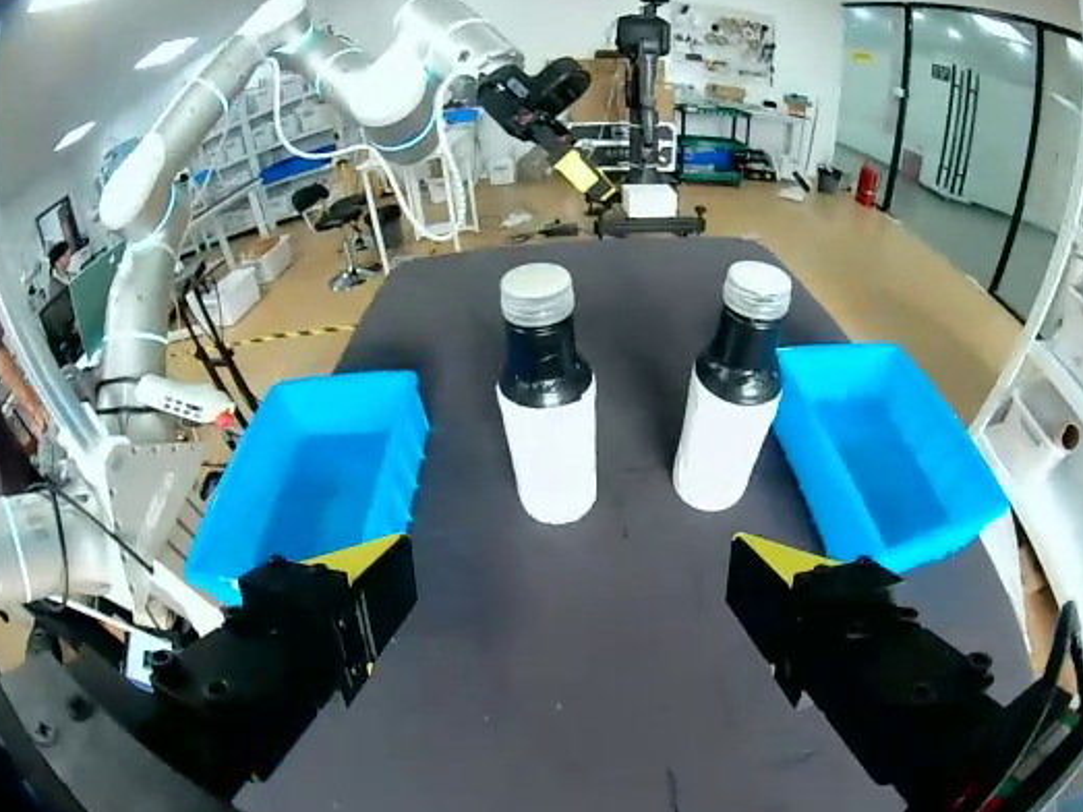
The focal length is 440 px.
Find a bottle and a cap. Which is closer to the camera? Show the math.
Bottle: at (736, 375), depth ≈ 26.1 cm
Cap: at (535, 288), depth ≈ 21.9 cm
Depths: 21.9 < 26.1
Closer: cap
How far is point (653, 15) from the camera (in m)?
1.780
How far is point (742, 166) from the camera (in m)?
3.730
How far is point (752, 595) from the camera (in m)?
0.096
